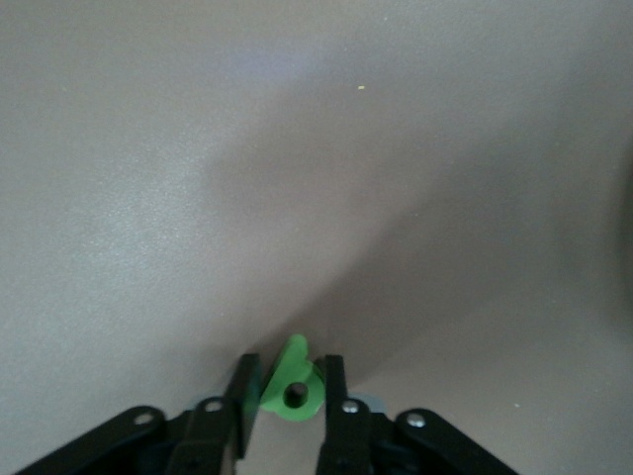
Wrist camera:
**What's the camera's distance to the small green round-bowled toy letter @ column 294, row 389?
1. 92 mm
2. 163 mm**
2

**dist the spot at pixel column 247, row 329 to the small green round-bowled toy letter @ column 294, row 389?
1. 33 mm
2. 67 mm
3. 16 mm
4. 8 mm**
1

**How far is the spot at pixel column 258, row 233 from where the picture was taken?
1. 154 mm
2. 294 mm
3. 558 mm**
1

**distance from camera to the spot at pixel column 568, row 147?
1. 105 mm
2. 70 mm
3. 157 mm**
3

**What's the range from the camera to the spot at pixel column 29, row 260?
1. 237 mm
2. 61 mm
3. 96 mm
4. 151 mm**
4

